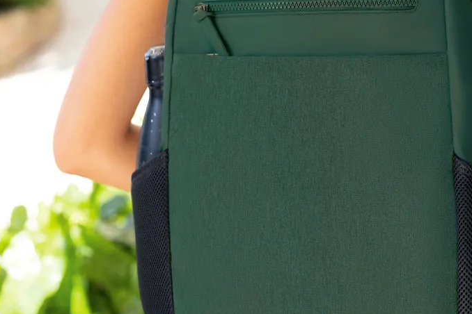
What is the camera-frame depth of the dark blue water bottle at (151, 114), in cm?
93.1
